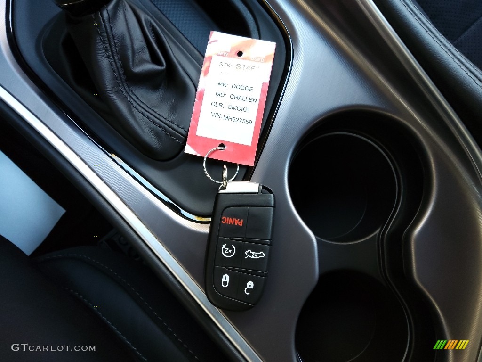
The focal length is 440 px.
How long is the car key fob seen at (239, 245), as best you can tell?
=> About 7.5 centimetres
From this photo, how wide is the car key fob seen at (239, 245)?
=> About 3.6 centimetres
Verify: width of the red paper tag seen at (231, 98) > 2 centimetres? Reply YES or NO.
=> YES
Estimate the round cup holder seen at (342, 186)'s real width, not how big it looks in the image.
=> About 7.7 centimetres
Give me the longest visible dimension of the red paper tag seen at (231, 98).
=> About 7.7 centimetres
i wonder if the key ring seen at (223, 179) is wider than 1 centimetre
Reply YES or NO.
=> YES
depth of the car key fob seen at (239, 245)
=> About 25.5 centimetres
